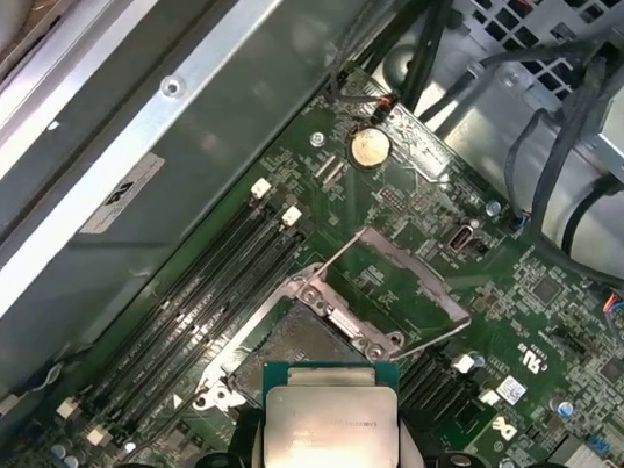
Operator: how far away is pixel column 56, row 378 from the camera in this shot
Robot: 23.2 centimetres
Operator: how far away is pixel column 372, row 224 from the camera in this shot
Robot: 24.9 centimetres
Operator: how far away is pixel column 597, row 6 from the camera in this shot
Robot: 19.6 centimetres
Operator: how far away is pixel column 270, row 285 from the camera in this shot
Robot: 24.5 centimetres
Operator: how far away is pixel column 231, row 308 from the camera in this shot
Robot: 24.4 centimetres
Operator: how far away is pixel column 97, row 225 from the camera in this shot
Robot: 13.5 centimetres
